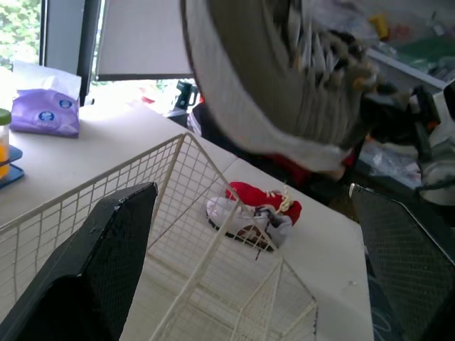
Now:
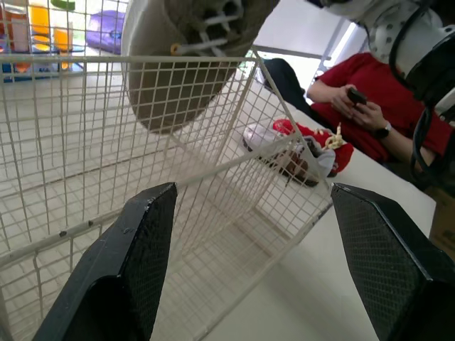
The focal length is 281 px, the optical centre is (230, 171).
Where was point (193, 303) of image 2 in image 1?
out of view
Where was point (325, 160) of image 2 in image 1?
[285, 229]
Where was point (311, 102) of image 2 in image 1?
hidden
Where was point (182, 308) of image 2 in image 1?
out of view
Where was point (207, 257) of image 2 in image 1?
out of view
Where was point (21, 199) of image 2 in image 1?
out of view
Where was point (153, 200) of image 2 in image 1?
on the gripper
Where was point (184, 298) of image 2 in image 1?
out of view
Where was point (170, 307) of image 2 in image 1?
out of view
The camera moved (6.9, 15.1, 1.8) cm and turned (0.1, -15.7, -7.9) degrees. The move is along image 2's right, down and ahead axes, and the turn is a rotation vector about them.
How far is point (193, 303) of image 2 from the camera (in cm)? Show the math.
Match in image 1: out of view, so can't triangulate
Depth by eye ≈ 25.1 cm
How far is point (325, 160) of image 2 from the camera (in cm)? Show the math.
Match in image 1: (285, 229)
Lens distortion: small
Without the rotation = (285, 229) rotated by (-0.1, 15.7, 7.9) degrees = (362, 248)
Parallax in y = 248 - 160 = 88 px
Pixels from centre = 248 - 171 = 77 px
Depth = (focal length * move down - pixels from centre * move ahead) / parallax = (281 * 15.1 - 77 * 1.8) / 88 = (4243.1 - 138.6) / 88 = 4104.5 / 88 = 46.6 cm
